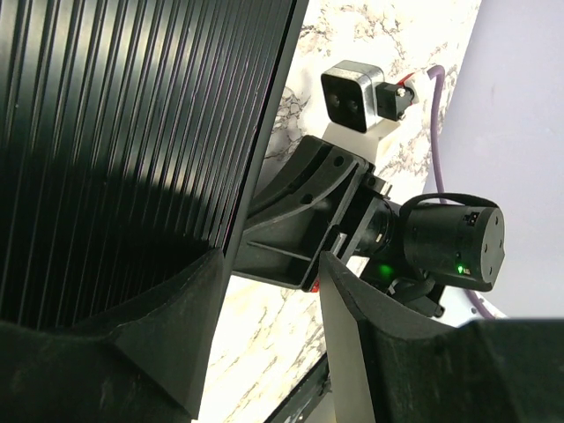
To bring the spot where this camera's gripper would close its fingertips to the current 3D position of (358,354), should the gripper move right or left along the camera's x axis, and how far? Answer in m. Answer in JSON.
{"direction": "right", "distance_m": 0.022}

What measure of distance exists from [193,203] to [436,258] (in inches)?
7.81

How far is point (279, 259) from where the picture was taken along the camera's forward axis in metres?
0.239

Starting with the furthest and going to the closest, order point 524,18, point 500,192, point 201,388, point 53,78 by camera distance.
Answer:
point 500,192 → point 524,18 → point 201,388 → point 53,78

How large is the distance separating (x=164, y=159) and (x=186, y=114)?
0.055 feet

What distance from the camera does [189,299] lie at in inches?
3.97

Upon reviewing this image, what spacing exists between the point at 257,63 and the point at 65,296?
10.3 centimetres

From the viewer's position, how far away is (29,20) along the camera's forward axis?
7.5cm

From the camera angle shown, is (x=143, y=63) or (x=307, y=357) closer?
(x=143, y=63)

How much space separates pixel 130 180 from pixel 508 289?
3.001 feet

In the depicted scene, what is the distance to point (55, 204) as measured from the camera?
0.091 m

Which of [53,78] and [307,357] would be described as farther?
[307,357]

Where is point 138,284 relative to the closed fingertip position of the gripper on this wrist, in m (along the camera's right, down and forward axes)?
(-0.045, 0.006, -0.027)

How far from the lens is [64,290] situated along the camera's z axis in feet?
0.330

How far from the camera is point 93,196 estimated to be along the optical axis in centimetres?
9.9

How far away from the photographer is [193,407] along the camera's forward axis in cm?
10.6

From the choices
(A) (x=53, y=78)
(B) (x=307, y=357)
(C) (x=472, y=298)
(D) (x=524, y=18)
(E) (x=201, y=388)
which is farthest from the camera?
(D) (x=524, y=18)

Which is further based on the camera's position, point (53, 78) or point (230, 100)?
point (230, 100)

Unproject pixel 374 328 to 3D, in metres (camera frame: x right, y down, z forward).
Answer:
(0.017, 0.022, 0.067)

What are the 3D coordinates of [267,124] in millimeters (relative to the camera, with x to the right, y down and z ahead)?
(-7, -39, 149)

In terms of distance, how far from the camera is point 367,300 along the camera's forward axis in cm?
8.9

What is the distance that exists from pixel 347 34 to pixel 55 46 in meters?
0.279

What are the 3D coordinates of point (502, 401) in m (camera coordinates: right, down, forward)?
(0.020, 0.017, 0.031)

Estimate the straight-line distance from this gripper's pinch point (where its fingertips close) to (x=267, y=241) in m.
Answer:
0.076

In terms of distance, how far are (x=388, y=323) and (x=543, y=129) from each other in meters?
0.816

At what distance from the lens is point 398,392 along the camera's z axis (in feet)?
0.184

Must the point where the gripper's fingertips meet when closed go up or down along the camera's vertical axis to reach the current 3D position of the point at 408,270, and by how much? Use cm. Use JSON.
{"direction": "down", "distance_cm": 3.0}
